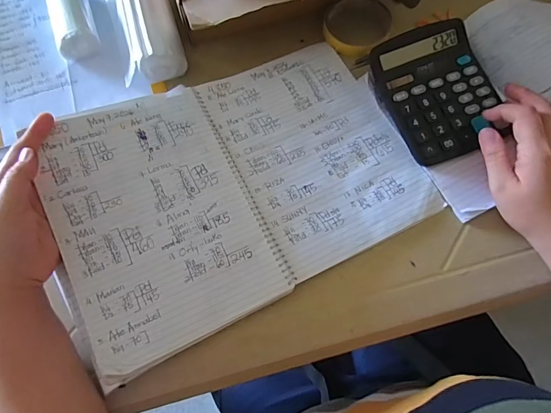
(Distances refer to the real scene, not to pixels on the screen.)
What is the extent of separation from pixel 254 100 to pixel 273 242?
0.567 ft

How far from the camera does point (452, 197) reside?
0.413m

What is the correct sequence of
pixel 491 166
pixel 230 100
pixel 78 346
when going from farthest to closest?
pixel 230 100 > pixel 491 166 > pixel 78 346

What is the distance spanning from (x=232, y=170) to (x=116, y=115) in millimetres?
134

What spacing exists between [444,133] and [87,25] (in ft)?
1.403

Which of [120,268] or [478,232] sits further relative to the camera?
[478,232]

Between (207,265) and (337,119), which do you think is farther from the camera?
(337,119)

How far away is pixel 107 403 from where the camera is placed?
1.108 feet

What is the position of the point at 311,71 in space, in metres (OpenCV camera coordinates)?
(0.043, -0.165, 0.459)

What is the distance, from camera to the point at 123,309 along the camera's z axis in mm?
349

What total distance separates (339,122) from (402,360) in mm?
296

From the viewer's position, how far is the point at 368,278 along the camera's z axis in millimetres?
388

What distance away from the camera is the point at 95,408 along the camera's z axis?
1.072ft

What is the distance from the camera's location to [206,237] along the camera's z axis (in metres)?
0.377

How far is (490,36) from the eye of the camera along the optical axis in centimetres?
44.2

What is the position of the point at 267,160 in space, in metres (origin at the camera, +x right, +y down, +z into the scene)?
(-0.009, -0.052, 0.420)

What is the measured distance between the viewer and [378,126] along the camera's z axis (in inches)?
17.38

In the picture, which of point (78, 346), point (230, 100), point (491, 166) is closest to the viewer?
point (78, 346)

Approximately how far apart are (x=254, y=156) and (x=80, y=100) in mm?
226

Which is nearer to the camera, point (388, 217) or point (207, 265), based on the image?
point (207, 265)

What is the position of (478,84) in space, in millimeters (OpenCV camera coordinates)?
(222, -136, 431)

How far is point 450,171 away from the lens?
42.0 centimetres

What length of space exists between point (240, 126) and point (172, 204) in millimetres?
121
